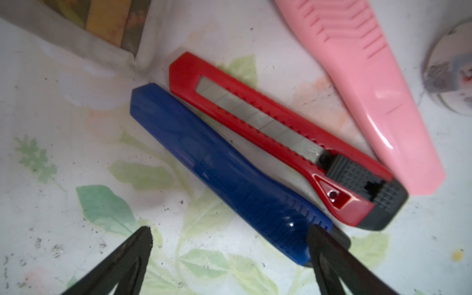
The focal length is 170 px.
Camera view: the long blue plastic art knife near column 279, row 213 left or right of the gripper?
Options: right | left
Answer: right
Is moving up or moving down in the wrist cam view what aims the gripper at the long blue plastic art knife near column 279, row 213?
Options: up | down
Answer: up
